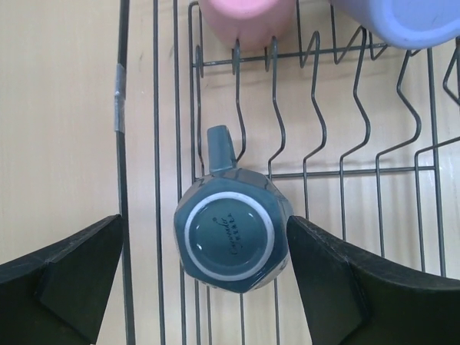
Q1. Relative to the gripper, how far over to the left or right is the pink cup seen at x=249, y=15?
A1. Right 1.0 inches

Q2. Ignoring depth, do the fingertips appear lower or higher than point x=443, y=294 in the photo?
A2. Higher

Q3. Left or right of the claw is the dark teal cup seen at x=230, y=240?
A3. Right

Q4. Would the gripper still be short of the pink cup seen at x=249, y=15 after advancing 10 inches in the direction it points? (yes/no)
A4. No

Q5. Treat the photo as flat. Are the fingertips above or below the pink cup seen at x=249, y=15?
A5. Below

